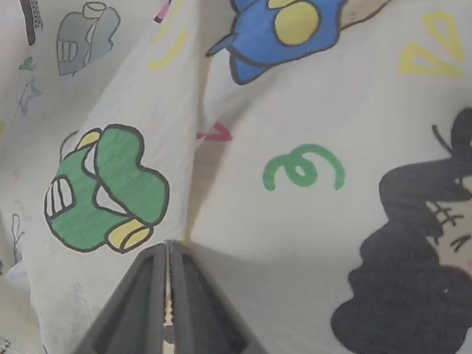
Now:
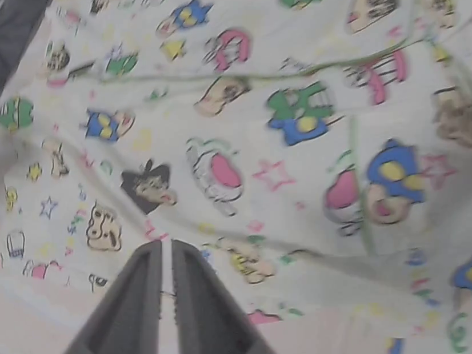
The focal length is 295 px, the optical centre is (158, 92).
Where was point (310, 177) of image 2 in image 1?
out of view
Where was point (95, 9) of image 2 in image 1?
out of view
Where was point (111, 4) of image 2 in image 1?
out of view
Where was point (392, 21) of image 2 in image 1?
out of view
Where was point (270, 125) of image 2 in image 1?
out of view
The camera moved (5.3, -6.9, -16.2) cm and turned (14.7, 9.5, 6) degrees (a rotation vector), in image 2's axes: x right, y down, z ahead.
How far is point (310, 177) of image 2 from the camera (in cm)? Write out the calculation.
Same point in image 1: out of view, so can't triangulate
Depth ≈ 18.0 cm
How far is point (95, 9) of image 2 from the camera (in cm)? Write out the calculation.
Same point in image 1: out of view, so can't triangulate
Depth ≈ 38.3 cm
